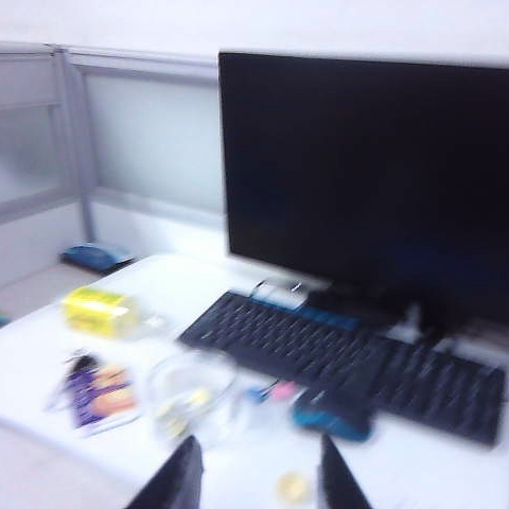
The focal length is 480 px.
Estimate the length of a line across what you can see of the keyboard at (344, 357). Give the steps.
True size ≈ 43.4 cm
Edges: (204, 312), (500, 408)
Size in the image = √((500 − 204)² + (408 − 312)²) = 311 px
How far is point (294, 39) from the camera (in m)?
0.748
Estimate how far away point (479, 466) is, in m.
0.523
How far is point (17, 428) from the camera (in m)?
0.568
